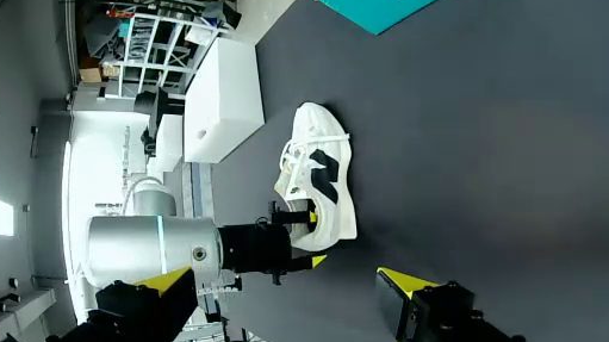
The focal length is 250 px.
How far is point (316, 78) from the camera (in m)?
0.528
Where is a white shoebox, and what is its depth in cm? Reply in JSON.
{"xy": [224, 103], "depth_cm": 63.2}
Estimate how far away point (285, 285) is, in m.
0.620
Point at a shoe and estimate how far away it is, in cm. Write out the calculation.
Position in the image: (314, 162)
Edge pixels: (307, 102), (318, 250)
Apparent size = sqrt((318 - 307)^2 + (250 - 102)^2) = 148 px
Real size ≈ 27.8 cm
Distance = focal length * real size / apparent size = 250 * 27.8 / 148 = 47.0 cm
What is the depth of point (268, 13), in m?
2.204
